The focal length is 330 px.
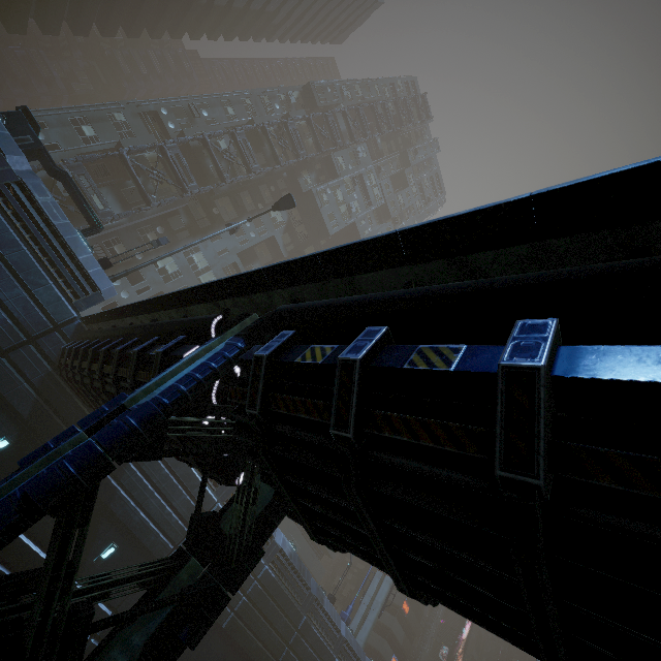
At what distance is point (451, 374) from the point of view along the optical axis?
2381 millimetres

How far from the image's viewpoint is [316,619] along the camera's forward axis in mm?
24562

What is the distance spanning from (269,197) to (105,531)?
3521cm

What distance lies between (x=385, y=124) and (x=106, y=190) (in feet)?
162

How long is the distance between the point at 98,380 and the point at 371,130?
5973 centimetres

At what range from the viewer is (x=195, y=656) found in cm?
1770

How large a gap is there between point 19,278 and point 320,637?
29223mm

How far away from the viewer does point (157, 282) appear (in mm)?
30078

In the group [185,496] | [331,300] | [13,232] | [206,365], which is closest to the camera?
[331,300]

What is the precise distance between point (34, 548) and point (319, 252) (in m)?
17.4

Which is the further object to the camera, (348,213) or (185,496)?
(348,213)

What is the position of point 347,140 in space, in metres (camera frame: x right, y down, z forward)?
(2.60, -28.90, 50.41)

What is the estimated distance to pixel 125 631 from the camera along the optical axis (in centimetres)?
439

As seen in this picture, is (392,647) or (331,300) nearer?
(331,300)

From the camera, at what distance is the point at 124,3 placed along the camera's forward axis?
3450cm

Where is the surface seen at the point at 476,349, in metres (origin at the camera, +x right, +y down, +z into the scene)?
(1.09, 0.14, 2.46)

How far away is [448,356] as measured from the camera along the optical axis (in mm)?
2520

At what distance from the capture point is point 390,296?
11.2ft

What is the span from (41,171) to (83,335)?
59.9 ft

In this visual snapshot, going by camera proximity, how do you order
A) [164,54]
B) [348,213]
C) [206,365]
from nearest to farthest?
[206,365]
[348,213]
[164,54]

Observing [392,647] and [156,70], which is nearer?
[392,647]

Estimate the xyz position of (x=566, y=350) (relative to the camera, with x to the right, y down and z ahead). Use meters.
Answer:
(1.49, 0.13, 2.08)

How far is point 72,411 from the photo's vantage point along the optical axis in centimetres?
1405
